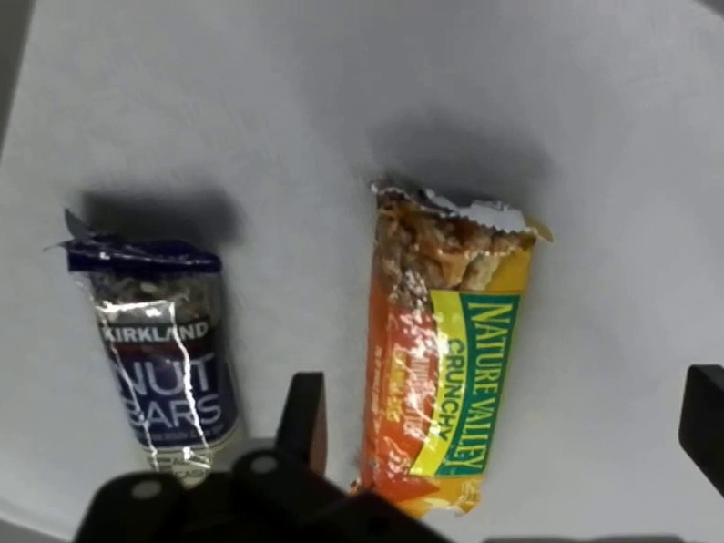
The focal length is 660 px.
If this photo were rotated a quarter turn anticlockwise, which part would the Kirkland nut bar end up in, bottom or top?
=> bottom
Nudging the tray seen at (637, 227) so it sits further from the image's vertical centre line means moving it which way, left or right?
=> right
